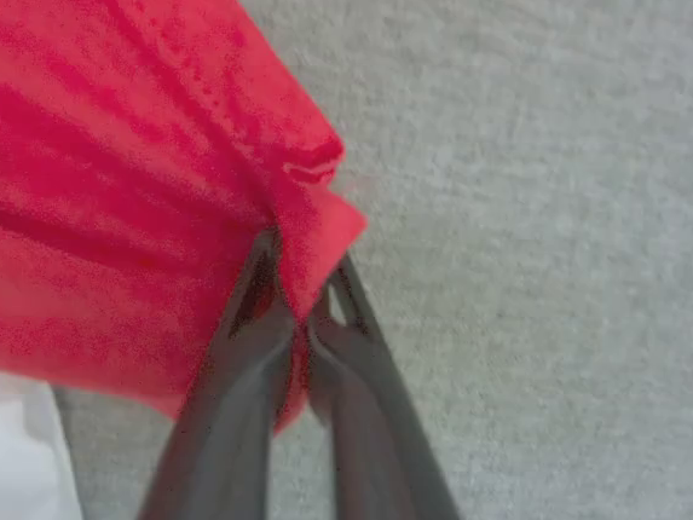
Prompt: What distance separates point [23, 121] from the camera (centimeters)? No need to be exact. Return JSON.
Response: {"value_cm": 9}

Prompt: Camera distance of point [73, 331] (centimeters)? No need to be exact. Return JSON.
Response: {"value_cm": 10}

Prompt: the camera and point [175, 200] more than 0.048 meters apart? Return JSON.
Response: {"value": true}

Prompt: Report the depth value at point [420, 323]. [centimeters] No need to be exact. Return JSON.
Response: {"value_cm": 12}

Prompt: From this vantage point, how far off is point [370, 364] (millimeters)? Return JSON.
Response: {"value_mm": 79}

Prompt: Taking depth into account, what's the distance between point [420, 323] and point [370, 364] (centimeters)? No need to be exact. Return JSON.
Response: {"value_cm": 4}

